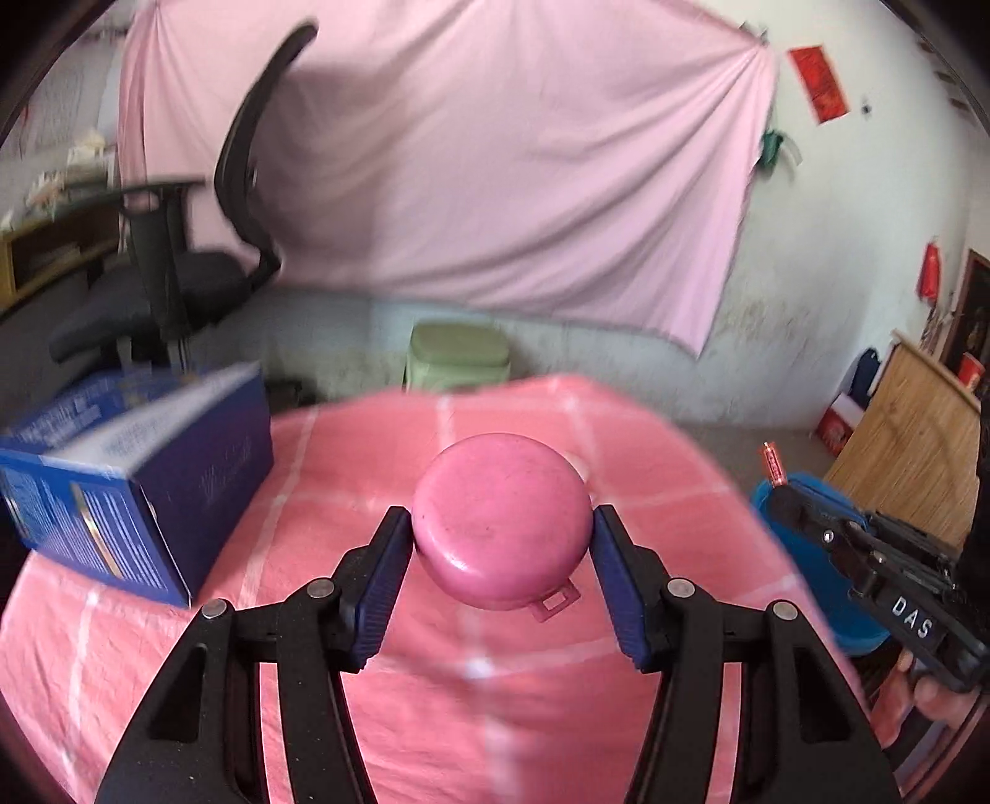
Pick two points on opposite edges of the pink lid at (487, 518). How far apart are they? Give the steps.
Real span ≈ 4.8 cm
Endpoints: (413, 501), (589, 543)
Apparent span = sqrt((589 - 413)^2 + (543 - 501)^2) = 181 px
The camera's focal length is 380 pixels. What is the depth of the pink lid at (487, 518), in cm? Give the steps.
Distance from the camera = focal length * real span / apparent span = 380 * 4.8 / 181 = 10.1 cm
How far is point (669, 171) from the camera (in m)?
0.781
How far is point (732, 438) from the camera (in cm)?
133.7
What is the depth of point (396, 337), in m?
1.020
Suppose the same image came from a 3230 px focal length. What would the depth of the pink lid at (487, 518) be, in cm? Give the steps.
Distance from the camera = focal length * real span / apparent span = 3230 * 4.8 / 181 = 85.7 cm
